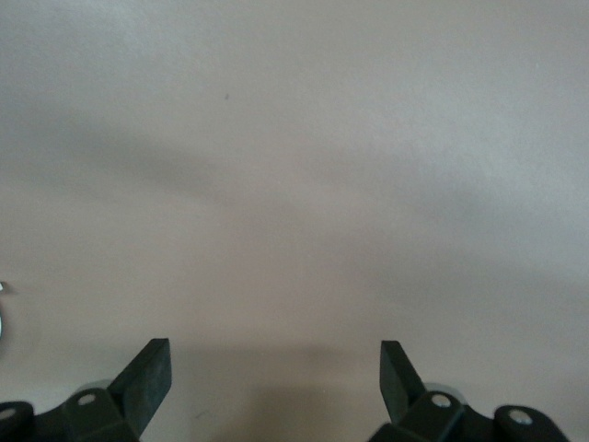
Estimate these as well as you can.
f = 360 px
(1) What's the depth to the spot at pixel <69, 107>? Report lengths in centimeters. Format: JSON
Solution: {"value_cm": 31.5}
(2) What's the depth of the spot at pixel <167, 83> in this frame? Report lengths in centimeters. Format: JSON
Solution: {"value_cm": 31.4}
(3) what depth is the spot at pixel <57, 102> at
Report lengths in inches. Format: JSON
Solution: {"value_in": 12.3}
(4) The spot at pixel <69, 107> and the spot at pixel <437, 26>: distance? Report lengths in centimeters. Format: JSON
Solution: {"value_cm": 33.5}
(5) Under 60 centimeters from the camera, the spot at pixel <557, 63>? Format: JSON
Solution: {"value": true}
